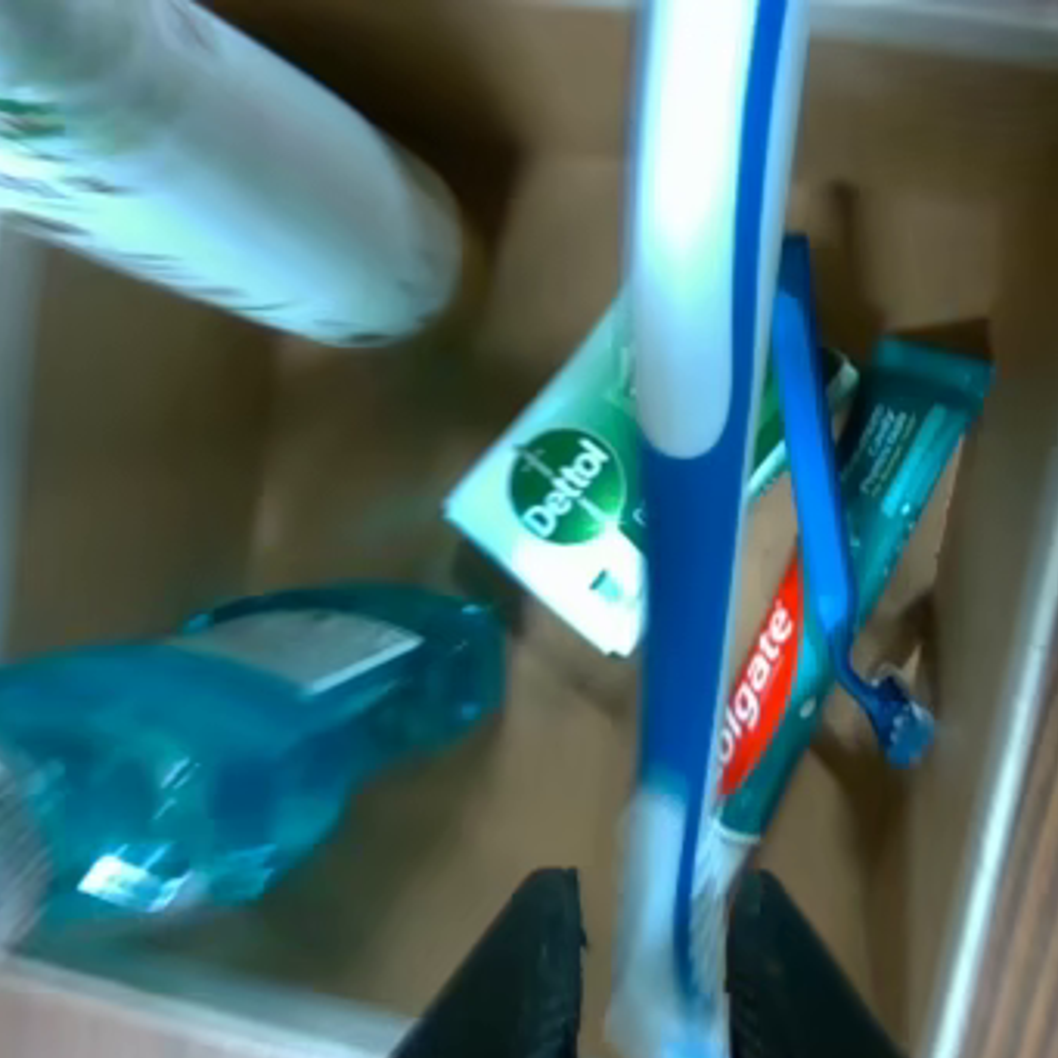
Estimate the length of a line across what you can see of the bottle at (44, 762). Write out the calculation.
True span ≈ 4.2 cm
Edges: (7, 668), (109, 922)
Span in the image = √((109 - 7)² + (922 - 668)²) = 274 px
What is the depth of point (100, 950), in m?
0.191
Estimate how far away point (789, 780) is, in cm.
26.5
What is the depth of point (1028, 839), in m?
0.258
